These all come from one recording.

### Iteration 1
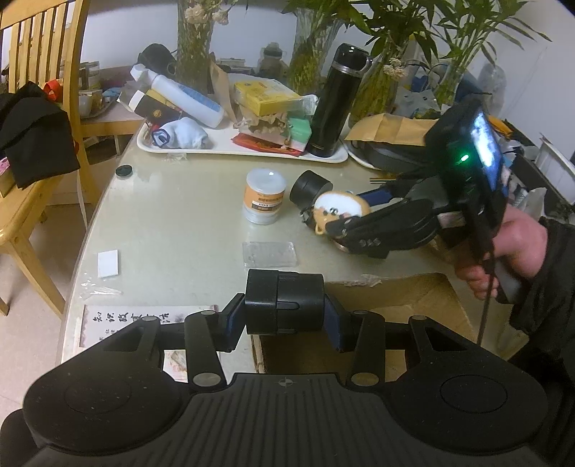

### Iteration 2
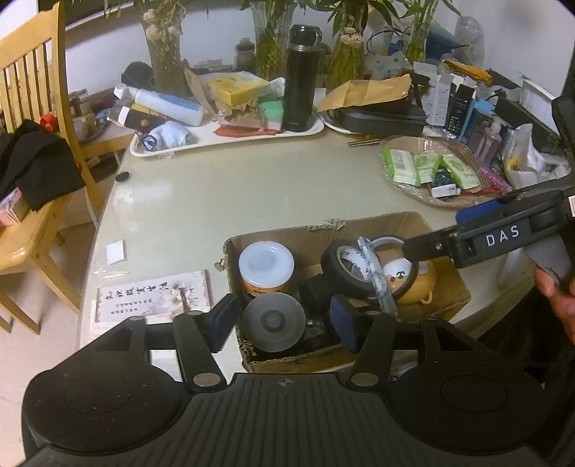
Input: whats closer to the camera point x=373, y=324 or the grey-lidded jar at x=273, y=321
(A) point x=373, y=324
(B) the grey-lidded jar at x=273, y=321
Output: (A) point x=373, y=324
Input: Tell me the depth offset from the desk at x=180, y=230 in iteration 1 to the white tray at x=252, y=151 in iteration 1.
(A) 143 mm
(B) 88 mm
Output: (A) 143 mm
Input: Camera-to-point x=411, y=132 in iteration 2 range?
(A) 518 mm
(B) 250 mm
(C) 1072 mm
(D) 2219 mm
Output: (A) 518 mm
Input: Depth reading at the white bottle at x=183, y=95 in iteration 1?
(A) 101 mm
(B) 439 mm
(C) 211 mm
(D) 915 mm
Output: (B) 439 mm
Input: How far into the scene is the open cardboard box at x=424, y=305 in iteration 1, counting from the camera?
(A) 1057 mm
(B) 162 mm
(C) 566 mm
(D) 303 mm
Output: (D) 303 mm
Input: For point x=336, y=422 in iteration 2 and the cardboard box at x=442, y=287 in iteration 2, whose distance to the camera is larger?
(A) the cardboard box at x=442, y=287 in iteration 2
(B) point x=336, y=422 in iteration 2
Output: (A) the cardboard box at x=442, y=287 in iteration 2
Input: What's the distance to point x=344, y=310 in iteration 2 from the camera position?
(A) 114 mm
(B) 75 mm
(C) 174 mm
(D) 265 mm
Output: (A) 114 mm
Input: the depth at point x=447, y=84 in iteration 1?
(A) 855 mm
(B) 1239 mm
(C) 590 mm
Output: (C) 590 mm
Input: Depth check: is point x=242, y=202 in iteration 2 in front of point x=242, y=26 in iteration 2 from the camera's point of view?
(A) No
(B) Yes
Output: (B) Yes
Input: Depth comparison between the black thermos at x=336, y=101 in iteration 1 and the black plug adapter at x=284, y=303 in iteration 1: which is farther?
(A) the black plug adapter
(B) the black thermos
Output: (B) the black thermos
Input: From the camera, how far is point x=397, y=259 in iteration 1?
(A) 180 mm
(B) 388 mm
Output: (B) 388 mm
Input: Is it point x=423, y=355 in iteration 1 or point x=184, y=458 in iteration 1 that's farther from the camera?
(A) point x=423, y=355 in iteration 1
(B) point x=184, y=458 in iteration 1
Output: (A) point x=423, y=355 in iteration 1
